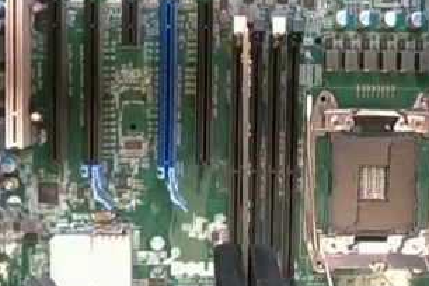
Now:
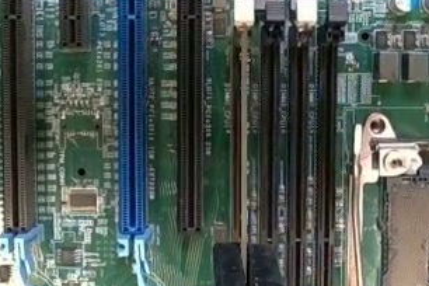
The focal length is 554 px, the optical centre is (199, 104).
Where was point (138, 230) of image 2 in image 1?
[170, 163]
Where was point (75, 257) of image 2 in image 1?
[127, 183]
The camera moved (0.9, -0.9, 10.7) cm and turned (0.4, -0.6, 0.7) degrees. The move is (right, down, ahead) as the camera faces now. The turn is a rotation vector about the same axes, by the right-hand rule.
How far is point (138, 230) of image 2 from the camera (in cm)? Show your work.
In image 1: (170, 163)
Lens distortion: small
Without the rotation = (170, 163) rotated by (-0.4, 0.6, -0.7) degrees = (177, 167)
Parallax in y = 167 - 230 = -63 px
Pixels from centre = 167 - 104 = 63 px
Depth = (focal length · move down - pixels from centre · move ahead) / parallax = (554 · (-0.9) - 63 · 10.7) / (-63) = (-498.6 - 674.1) / (-63) = -1172.7 / (-63) = 18.6 cm
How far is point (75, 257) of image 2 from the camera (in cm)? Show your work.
In image 1: (127, 183)
Lens distortion: small
Without the rotation = (127, 183) rotated by (-0.4, 0.6, -0.7) degrees = (134, 188)
Parallax in y = 188 - 257 = -69 px
Pixels from centre = 188 - 104 = 84 px
Depth = (focal length · move down - pixels from centre · move ahead) / parallax = (554 · (-0.9) - 84 · 10.7) / (-69) = (-498.6 - 898.8) / (-69) = -1397.4 / (-69) = 20.3 cm
